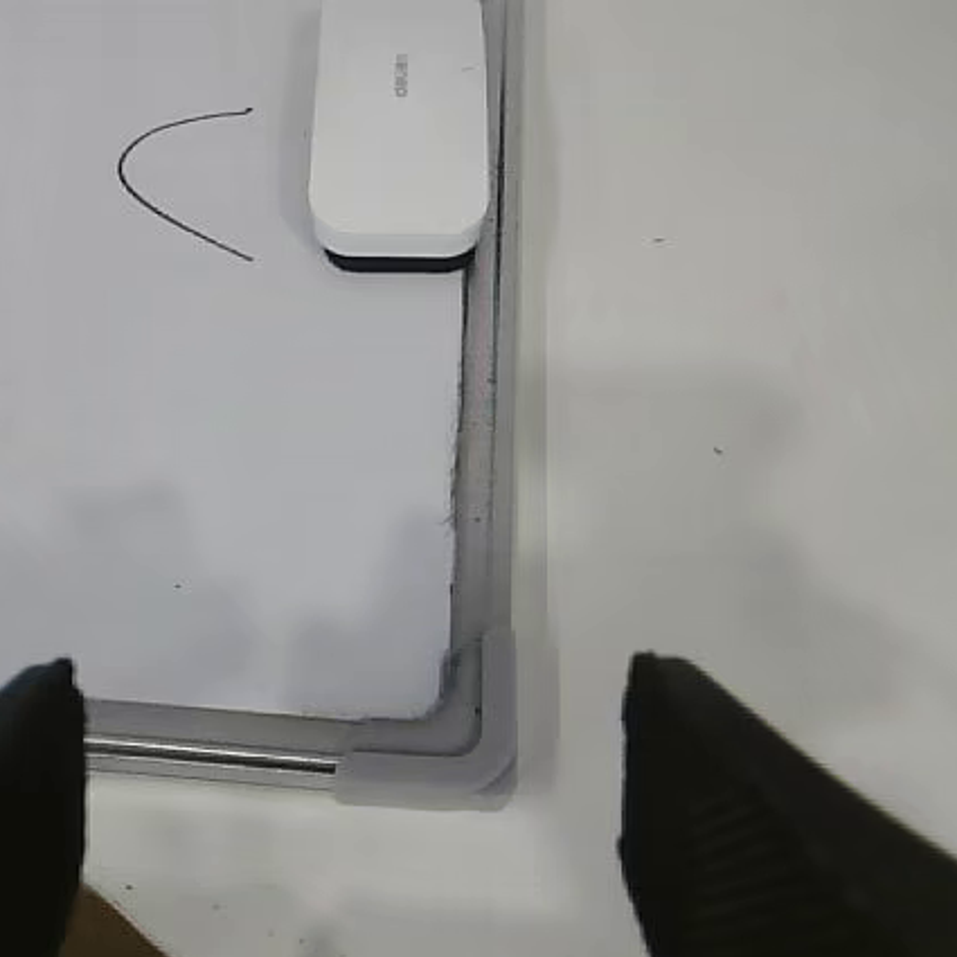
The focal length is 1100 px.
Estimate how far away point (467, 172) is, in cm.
41.6
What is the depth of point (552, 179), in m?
0.44
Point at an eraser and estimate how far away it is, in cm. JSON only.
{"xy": [404, 124], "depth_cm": 43.2}
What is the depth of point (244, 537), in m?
0.35
